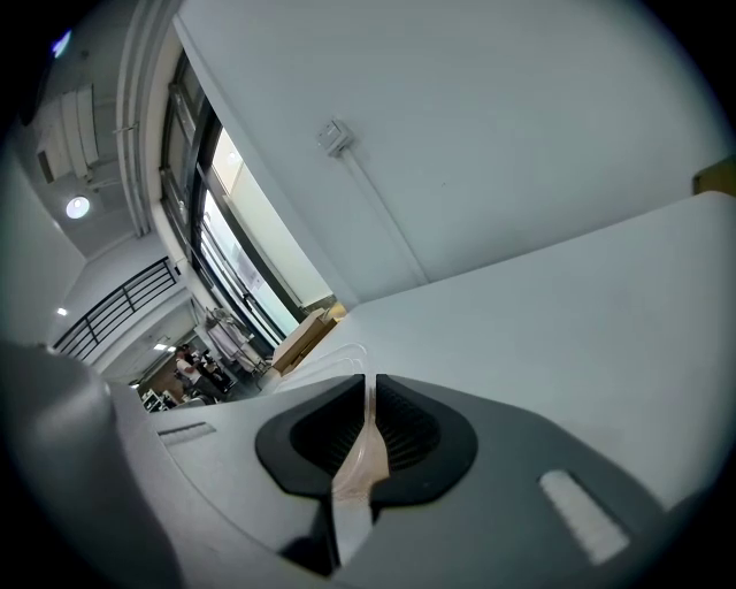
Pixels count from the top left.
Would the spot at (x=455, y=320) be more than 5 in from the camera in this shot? Yep.
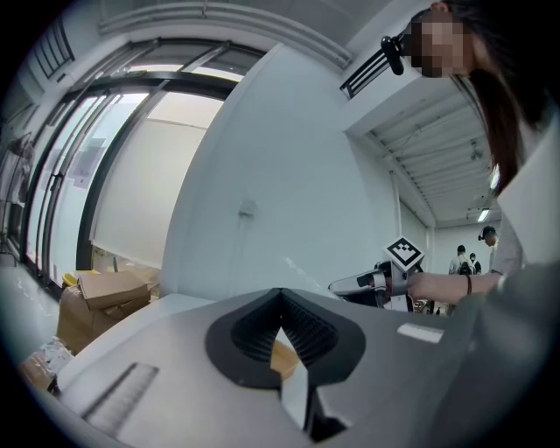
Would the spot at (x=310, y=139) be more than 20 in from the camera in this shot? Yep.
